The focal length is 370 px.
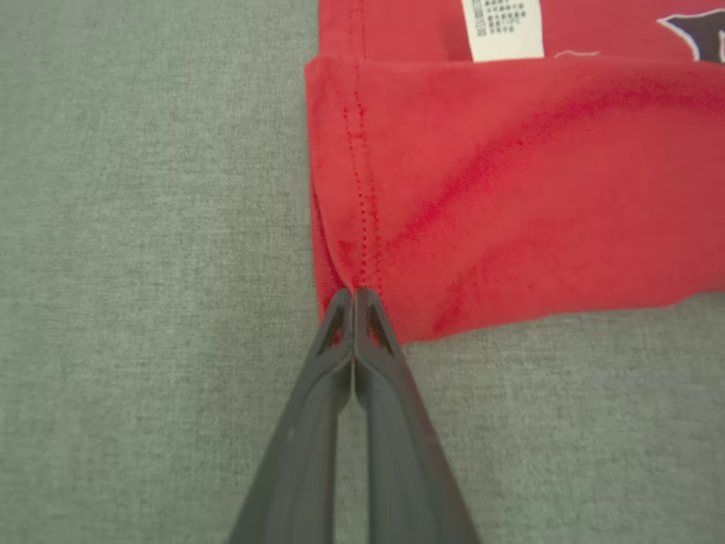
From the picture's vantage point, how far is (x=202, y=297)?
107mm

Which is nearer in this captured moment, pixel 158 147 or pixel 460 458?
pixel 460 458

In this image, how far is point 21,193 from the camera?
116 mm

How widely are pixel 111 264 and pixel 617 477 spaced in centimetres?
15.7

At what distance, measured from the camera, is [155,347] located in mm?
103

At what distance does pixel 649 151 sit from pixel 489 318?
3.26 inches

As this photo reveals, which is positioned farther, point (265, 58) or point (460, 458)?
point (265, 58)

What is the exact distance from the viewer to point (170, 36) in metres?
0.14

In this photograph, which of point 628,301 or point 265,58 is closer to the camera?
point 628,301

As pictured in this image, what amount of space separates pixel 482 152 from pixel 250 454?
114 mm

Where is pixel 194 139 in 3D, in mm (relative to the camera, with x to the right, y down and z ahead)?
(-58, -46, 122)

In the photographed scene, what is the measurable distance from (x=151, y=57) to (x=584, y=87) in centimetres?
16.0

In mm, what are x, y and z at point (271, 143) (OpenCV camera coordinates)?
(-31, -44, 122)

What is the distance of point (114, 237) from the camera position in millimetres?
112

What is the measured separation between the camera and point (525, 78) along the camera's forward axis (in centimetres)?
12.5

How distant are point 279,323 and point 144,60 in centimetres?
11.8

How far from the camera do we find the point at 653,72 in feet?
0.42

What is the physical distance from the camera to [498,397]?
102 mm

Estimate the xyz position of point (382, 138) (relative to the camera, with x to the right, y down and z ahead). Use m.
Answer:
(0.007, -0.045, 0.122)

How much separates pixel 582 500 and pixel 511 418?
27 millimetres

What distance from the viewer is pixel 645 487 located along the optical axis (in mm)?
99
